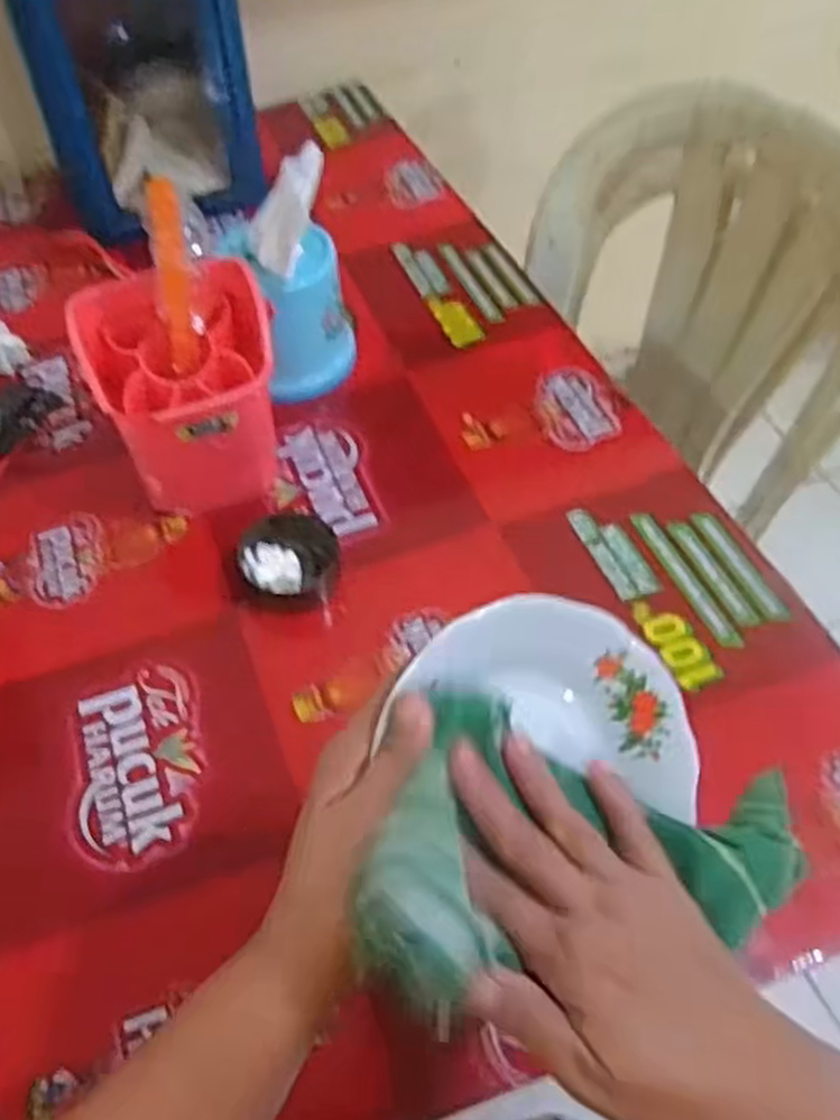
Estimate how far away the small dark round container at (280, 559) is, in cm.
75.1
